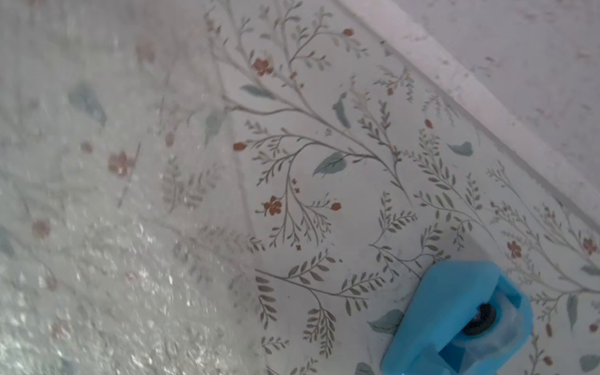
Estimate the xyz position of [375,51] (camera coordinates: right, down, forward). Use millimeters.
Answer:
(61, -110, 324)

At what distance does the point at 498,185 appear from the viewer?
0.338 metres

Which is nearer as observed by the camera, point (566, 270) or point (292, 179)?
point (292, 179)

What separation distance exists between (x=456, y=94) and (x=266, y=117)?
0.215 m

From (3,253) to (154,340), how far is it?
100 mm

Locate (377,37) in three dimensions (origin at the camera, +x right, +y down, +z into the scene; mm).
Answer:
(64, -124, 331)

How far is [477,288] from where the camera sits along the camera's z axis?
0.236m

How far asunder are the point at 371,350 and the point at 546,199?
229 mm

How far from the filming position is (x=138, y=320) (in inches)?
6.97

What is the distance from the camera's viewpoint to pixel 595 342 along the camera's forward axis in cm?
33.1

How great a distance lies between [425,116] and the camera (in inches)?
12.84

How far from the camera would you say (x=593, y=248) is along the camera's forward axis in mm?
365

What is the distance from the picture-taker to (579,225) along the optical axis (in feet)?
1.203

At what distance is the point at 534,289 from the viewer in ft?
1.049

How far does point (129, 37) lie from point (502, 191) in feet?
1.093

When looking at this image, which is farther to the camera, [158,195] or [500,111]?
[500,111]

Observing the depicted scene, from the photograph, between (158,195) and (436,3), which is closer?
(158,195)
